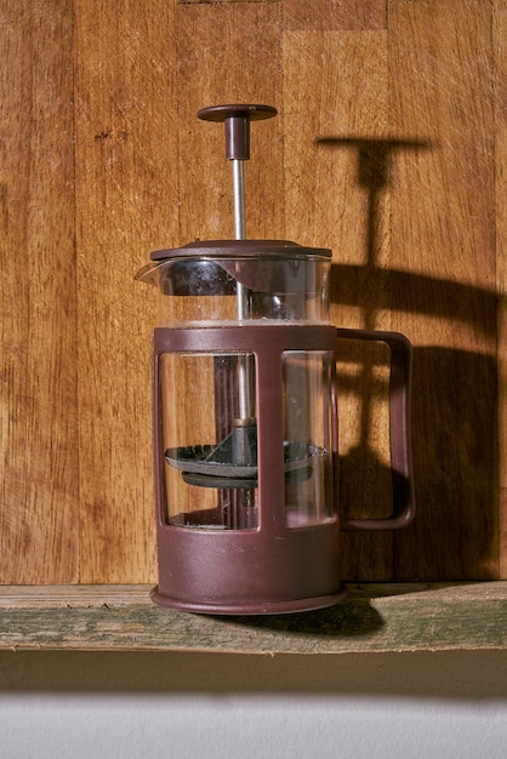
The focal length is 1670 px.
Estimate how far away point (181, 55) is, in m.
0.81
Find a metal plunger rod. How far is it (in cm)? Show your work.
Position in the image: (239, 155)
Endpoints: (237, 107), (246, 420)
Apparent size = √((246 - 237)² + (420 - 107)²) = 313 px
Physical size ≈ 14.3 cm
Depth = focal length · physical size / apparent size = 1670 · 14.3 / 313 = 76.3 cm
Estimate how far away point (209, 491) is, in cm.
76.7
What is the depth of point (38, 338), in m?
0.82
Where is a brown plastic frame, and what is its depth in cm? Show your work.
Position in the image: (271, 546)
Endpoints: (234, 614), (314, 325)
Apparent size = √((314 - 234)² + (614 - 325)²) = 300 px
Physical size ≈ 13.2 cm
Depth = focal length · physical size / apparent size = 1670 · 13.2 / 300 = 73.5 cm
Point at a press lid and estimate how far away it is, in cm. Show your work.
Position in the image: (241, 250)
Endpoints: (151, 255), (329, 250)
Apparent size = √((329 - 151)² + (255 - 250)²) = 178 px
Physical size ≈ 7.8 cm
Depth = focal length · physical size / apparent size = 1670 · 7.8 / 178 = 73.2 cm
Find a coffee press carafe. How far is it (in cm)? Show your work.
Position in the image: (254, 417)
Endpoints: (239, 104), (265, 610)
Apparent size = √((265 - 239)² + (610 - 104)²) = 507 px
Physical size ≈ 22.8 cm
Depth = focal length · physical size / apparent size = 1670 · 22.8 / 507 = 75.1 cm
